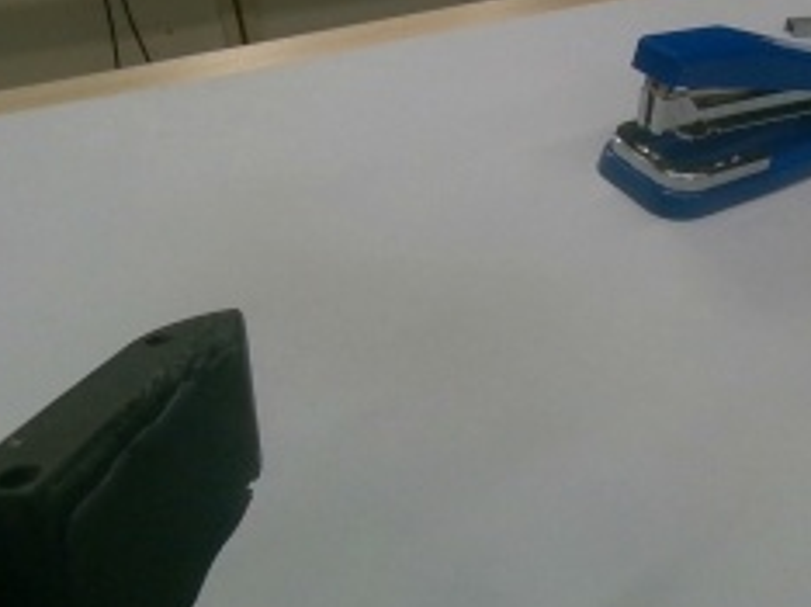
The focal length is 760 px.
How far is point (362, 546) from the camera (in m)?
0.177
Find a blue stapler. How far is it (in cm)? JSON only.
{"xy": [757, 109], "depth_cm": 30.6}
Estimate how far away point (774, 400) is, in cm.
21.4
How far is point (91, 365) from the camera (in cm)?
22.3
